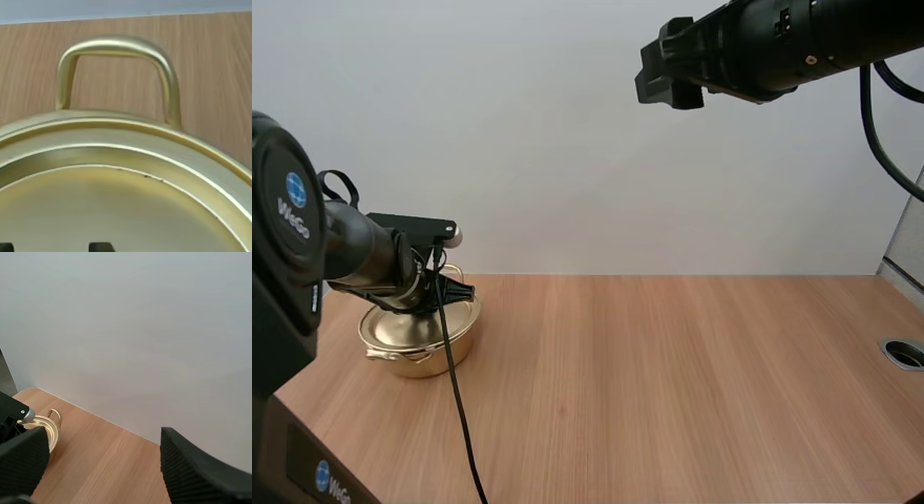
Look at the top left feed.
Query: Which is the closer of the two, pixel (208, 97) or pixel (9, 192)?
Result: pixel (9, 192)
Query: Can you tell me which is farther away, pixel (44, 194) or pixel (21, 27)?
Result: pixel (21, 27)
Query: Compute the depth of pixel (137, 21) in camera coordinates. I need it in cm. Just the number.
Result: 29.4
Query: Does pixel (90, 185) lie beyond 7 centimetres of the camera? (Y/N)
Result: Y.
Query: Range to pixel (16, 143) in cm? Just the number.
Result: 15.7
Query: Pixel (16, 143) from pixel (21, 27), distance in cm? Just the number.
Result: 17.2
